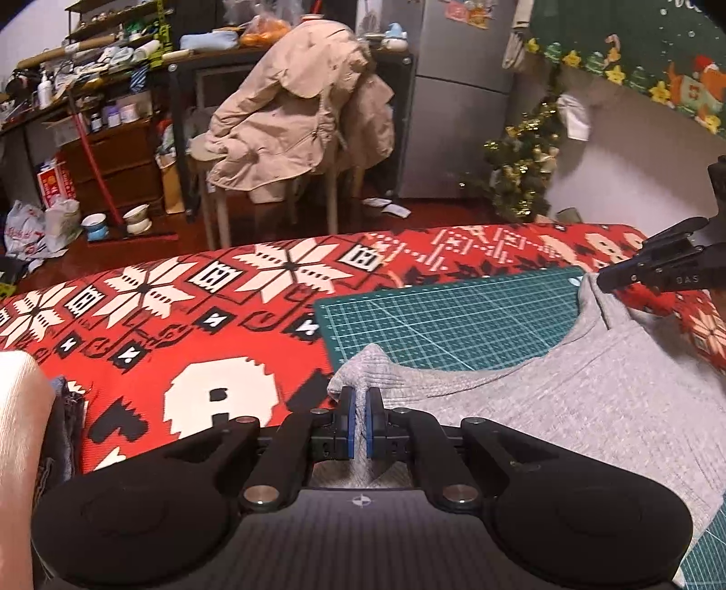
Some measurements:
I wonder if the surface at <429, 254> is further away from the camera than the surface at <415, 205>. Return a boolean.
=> False
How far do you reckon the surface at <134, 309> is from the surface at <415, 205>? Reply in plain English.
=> It's about 58.0 inches.
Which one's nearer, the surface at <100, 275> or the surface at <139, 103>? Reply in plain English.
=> The surface at <100, 275> is closer.
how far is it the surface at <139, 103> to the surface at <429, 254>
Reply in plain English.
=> 59.6 inches or so.
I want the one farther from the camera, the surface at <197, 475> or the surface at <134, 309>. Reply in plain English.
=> It would be the surface at <134, 309>.
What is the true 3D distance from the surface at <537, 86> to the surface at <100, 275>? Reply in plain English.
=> Looks like 64.0 inches.
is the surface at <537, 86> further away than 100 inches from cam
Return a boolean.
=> False
